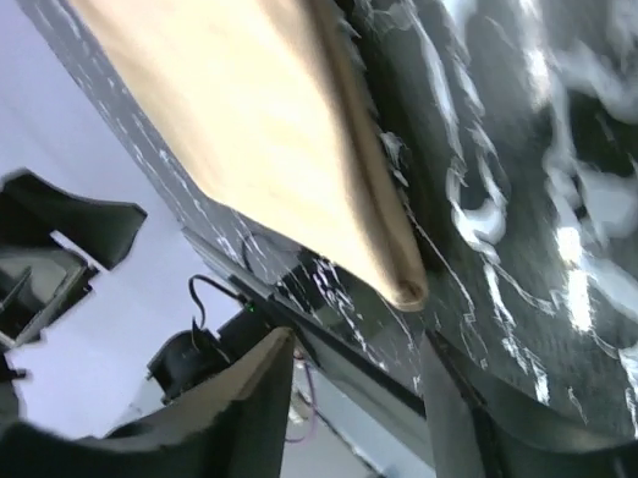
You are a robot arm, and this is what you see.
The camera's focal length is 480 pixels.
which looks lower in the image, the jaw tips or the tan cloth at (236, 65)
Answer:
The jaw tips.
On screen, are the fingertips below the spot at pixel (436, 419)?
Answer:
No.
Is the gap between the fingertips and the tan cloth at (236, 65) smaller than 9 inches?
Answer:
Yes.
